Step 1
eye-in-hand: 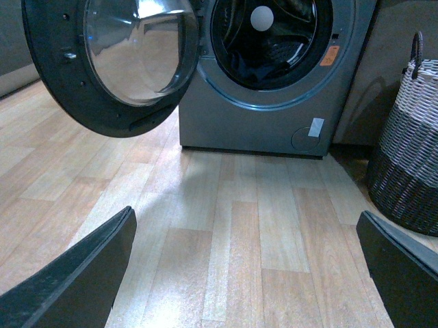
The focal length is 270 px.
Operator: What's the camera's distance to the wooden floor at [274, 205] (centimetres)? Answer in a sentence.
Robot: The range from the camera to the wooden floor at [274, 205] is 90.2 cm.
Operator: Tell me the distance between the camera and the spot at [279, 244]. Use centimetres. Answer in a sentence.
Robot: The camera depth at the spot at [279, 244] is 77.5 cm.
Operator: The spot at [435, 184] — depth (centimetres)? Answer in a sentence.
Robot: From the lens, the spot at [435, 184] is about 75.1 cm away.
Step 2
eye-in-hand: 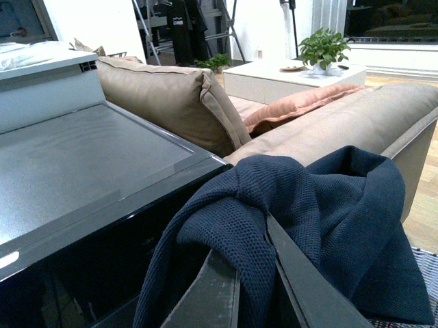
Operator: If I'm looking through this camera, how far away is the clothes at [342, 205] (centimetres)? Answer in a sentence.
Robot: The camera's distance to the clothes at [342, 205] comes out to 11.6 cm.
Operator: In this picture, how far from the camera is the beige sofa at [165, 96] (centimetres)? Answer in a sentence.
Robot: The distance between the lens and the beige sofa at [165, 96] is 70.0 cm.
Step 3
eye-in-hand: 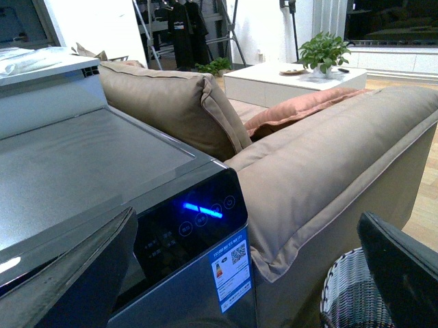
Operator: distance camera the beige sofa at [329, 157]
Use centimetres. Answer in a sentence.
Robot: The camera sees the beige sofa at [329, 157] at a depth of 58.8 cm.
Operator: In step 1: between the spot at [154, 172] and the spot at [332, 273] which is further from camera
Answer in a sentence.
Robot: Comparing the spot at [332, 273] and the spot at [154, 172], the more distant object is the spot at [154, 172].
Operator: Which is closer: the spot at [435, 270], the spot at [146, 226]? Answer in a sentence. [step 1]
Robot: In the comparison between the spot at [435, 270] and the spot at [146, 226], the closer to the camera is the spot at [435, 270].
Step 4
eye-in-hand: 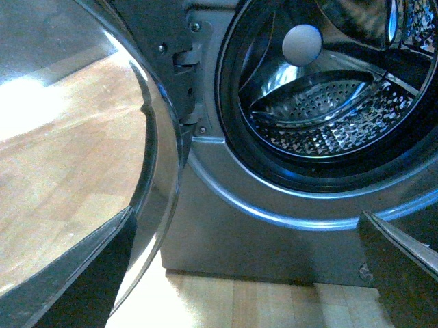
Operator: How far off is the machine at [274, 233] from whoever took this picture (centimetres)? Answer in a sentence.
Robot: The camera depth at the machine at [274, 233] is 53.5 cm.
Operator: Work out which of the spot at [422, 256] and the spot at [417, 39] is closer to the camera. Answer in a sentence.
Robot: Of the spot at [422, 256] and the spot at [417, 39], nearest the camera position is the spot at [422, 256].
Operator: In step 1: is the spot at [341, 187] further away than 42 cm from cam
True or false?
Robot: True
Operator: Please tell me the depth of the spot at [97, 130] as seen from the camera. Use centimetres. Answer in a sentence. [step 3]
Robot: Looking through the camera, the spot at [97, 130] is about 55.5 cm away.
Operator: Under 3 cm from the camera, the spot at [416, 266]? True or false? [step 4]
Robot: False
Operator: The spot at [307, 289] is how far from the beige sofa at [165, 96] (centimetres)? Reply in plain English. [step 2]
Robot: Straight-line distance, the beige sofa at [165, 96] to the spot at [307, 289]: 69.0 cm.
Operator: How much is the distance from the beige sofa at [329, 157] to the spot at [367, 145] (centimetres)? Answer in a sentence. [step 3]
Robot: distance from the beige sofa at [329, 157] to the spot at [367, 145] is roughly 14.2 cm
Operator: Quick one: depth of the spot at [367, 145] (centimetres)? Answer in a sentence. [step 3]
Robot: In camera coordinates, the spot at [367, 145] has a depth of 65.5 cm.
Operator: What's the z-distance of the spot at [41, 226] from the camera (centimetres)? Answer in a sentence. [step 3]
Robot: As far as I can tell, the spot at [41, 226] is 28.6 cm from the camera.
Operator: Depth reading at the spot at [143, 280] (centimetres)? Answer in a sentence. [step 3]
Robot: The camera's distance to the spot at [143, 280] comes out to 29.9 cm.
